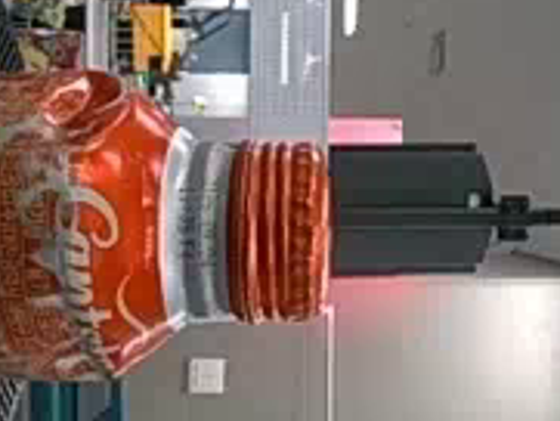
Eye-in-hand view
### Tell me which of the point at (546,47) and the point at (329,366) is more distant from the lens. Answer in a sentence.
The point at (546,47) is more distant.

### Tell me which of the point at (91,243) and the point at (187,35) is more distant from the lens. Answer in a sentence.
The point at (187,35) is more distant.

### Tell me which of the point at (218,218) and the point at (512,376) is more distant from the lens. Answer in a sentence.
The point at (512,376) is more distant.

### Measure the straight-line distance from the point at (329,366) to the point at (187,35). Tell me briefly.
Straight line: 22.6 feet.

